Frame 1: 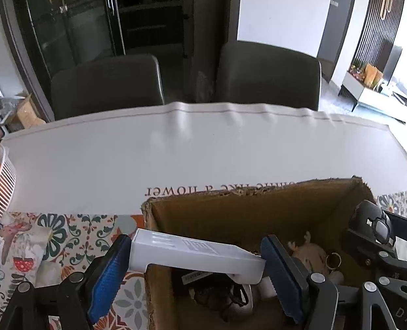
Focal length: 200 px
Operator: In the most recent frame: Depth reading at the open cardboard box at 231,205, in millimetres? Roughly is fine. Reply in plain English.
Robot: I'd say 173mm.
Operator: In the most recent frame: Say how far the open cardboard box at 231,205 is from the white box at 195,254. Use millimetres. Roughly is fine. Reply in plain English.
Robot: Around 80mm.
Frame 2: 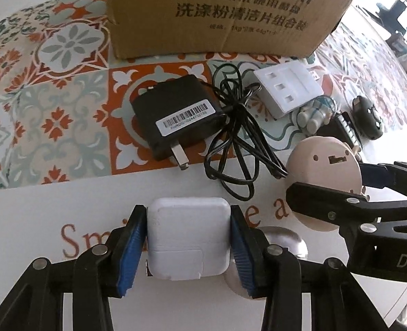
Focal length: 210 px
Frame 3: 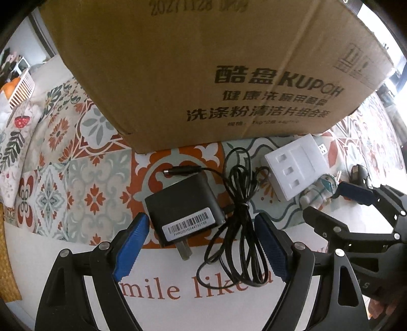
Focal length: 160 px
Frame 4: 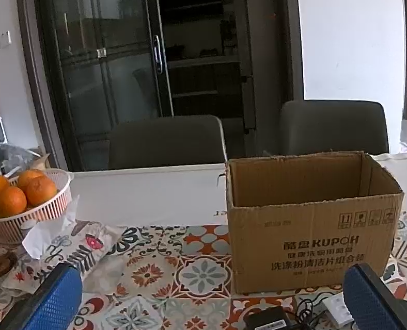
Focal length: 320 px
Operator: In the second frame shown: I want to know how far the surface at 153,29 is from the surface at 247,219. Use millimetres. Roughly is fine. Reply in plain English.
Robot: My estimate is 165mm.
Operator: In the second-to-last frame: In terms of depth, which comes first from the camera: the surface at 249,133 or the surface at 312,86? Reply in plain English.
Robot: The surface at 312,86, I think.
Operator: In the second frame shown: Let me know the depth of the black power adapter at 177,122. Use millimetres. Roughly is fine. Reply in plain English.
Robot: I'd estimate 128mm.
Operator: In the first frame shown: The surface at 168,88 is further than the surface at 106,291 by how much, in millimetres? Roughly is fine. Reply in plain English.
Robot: Depth difference is 1811mm.
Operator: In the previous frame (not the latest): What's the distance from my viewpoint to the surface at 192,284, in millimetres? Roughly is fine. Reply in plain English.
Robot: Around 119mm.
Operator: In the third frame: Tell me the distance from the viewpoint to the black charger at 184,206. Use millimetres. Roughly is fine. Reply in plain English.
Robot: Roughly 109mm.
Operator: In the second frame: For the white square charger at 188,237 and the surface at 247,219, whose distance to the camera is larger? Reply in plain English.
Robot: The surface at 247,219 sits farther back.
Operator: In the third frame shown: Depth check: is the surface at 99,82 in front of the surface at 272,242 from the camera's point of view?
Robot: yes
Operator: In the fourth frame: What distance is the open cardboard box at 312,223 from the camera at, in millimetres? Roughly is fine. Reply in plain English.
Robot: I'd estimate 369mm.
